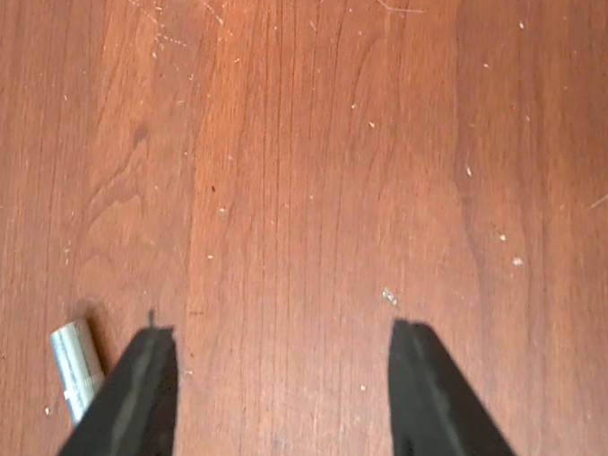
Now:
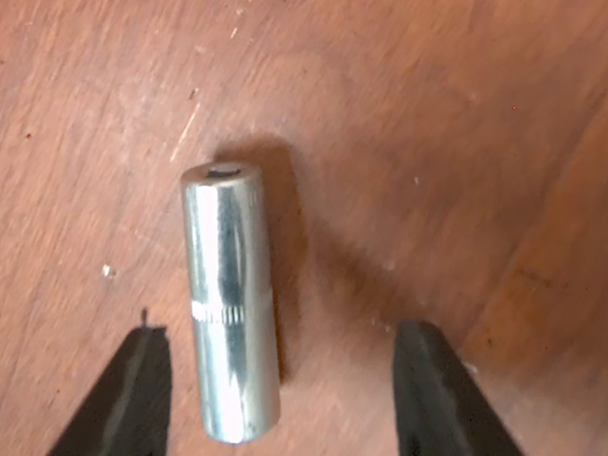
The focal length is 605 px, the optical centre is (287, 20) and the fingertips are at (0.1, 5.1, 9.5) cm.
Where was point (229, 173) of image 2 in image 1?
[69, 321]
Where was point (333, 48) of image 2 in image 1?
[101, 249]
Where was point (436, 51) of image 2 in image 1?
[134, 231]
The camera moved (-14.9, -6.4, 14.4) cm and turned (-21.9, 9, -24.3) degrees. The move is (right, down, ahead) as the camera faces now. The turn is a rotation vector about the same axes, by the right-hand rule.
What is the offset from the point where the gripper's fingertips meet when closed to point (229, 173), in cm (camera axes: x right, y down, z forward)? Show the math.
Match in image 1: (69, 321)
Lens distortion: small
Corrected for the turn = (69, 321) rotated by (21.9, -9, 24.3) degrees = (-81, -45)
Disparity in x = -81 - 229 = -310 px
Pixels from centre = -81 - 287 = -368 px
Depth = (focal length * move right - pixels from centre * move ahead) / disparity = (605 * (-14.9) - (-368) * 14.4) / (-310) = (-9014.5 - (-5299.2)) / (-310) = -3715.3 / (-310) = 12.0 cm
Right of the camera ≈ -1.2 cm
Down from the camera ≈ 2.8 cm
Offset = (right, down, depth) - fingertips = (-1.2, 2.8, 12.0) - (0.1, 5.1, 9.5) = (-1.3, -2.3, 2.5) cm
Would closing now pinch that exact spot? no
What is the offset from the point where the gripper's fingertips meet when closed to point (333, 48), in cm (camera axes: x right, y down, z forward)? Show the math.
Match in image 1: (101, 249)
Lens distortion: small
Corrected for the turn = (101, 249) rotated by (21.9, -9, 24.3) degrees = (-30, -97)
Disparity in x = -30 - 333 = -363 px
Pixels from centre = -30 - 287 = -317 px
Depth = (focal length * move right - pixels from centre * move ahead) / disparity = (605 * (-14.9) - (-317) * 14.4) / (-363) = (-9014.5 - (-4564.8)) / (-363) = -4449.7 / (-363) = 12.3 cm
Right of the camera = (x - centre x) * depth / focal length = (333 - 287) * 12.3 / 605 = 0.9 cm
Down from the camera = (y - centre y) * depth / focal length = (48 - 20) * 12.3 / 605 = 0.6 cm
Offset = (right, down, depth) - fingertips = (0.9, 0.6, 12.3) - (0.1, 5.1, 9.5) = (0.8, -4.5, 2.8) cm
Would closing now pinch that exact spot? no
